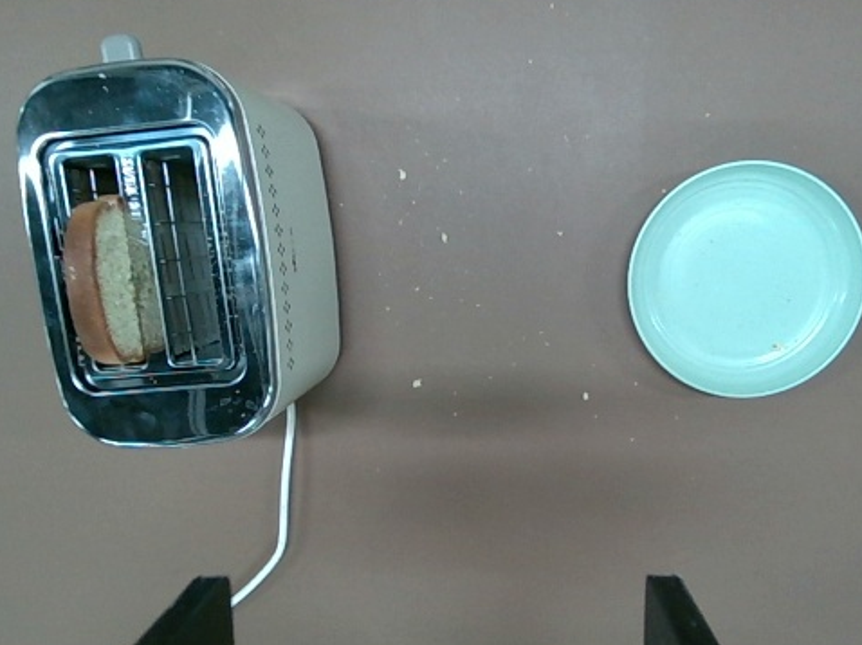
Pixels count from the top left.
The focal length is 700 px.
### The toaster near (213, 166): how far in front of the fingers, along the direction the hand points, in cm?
28.0 centimetres more.

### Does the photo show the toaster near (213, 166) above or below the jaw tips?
The toaster near (213, 166) appears above the jaw tips in the photo.

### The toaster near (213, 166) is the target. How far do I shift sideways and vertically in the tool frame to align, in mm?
The gripper should go 159 millimetres to the left and 138 millimetres up.

